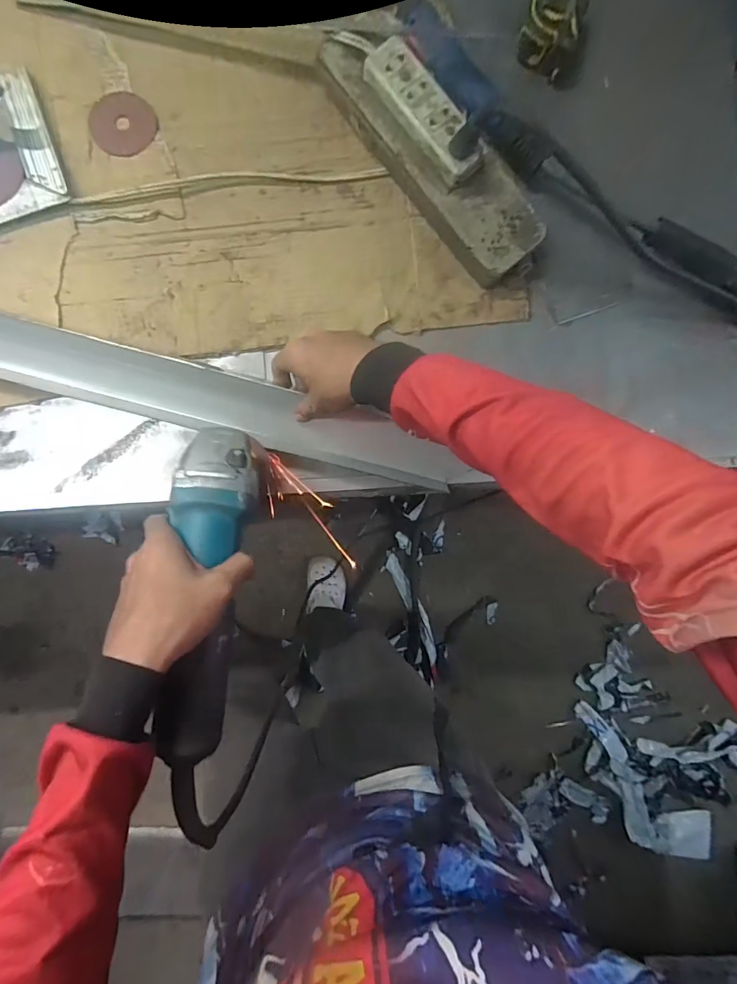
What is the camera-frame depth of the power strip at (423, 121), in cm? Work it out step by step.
Opposite edges: (374, 47), (475, 172)
True span parallel to the image plane ≈ 16.0 cm
Apparent span = √((475 - 374)² + (172 - 47)²) = 161 px
Focal length ≈ 440 px
Distance = focal length × true span / apparent span = 440 × 16.0 / 161 = 43.7 cm
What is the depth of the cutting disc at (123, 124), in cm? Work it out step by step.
Opposite edges: (88, 124), (159, 124)
True span parallel to the image plane ≈ 7.8 cm
Apparent span = 159 - 88 = 71 px
Distance = focal length × true span / apparent span = 440 × 7.8 / 71 = 48.3 cm
